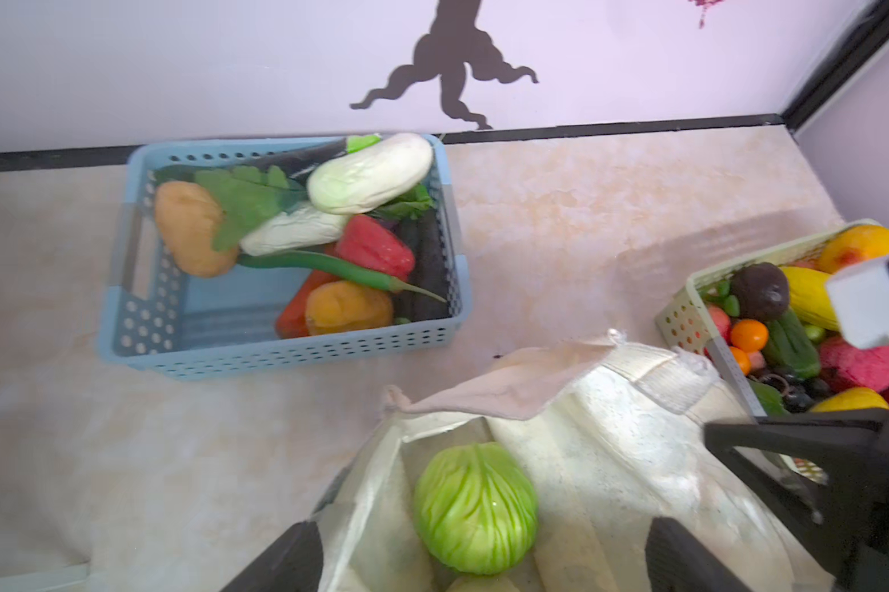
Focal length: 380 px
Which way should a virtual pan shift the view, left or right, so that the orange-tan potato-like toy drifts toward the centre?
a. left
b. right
a.
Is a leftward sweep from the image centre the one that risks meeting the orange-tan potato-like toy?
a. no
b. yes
b.
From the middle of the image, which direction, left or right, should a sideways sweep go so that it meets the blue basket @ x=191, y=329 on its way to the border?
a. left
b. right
a.
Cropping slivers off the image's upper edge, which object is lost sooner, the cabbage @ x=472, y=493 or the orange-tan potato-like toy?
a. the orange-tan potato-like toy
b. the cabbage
a.
